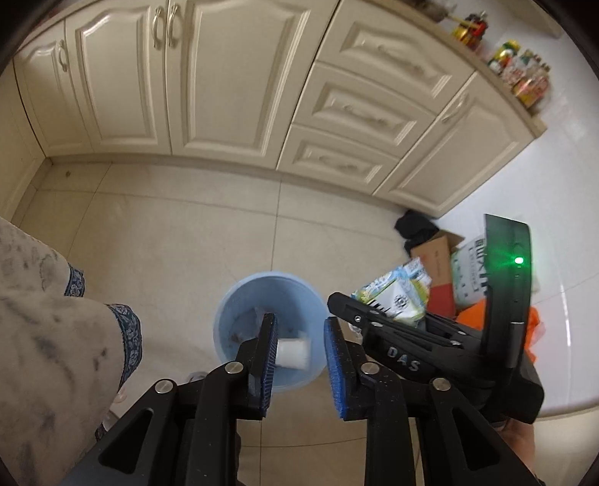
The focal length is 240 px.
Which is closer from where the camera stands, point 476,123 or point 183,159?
point 476,123

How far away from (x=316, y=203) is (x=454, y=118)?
61.5 centimetres

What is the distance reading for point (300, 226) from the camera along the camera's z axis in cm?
88.5

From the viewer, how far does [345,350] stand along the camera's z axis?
0.087 metres

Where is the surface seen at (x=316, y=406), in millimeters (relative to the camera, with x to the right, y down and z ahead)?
(47, 466, 585)

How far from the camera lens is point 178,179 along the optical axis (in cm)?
81.8

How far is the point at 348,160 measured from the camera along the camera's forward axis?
0.836 metres

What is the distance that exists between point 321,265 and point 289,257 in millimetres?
115

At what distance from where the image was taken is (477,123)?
58.3 centimetres

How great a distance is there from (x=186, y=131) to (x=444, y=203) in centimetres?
110.3

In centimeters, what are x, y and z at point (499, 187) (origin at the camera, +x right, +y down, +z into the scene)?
(80.4, -25.1, 72.5)

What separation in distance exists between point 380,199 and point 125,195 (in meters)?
1.058

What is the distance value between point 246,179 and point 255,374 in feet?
2.922

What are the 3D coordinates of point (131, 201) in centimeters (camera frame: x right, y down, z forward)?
(-60.8, -16.4, 72.3)

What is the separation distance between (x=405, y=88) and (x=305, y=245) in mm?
620

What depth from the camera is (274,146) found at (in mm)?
788

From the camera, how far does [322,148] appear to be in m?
0.793

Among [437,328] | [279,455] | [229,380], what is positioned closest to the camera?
[229,380]

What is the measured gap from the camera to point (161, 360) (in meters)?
0.544

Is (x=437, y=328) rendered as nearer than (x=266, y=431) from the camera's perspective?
Yes

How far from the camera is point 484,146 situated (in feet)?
2.170

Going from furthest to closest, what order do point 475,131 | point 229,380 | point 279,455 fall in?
point 475,131
point 279,455
point 229,380

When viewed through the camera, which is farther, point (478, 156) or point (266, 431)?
point (478, 156)
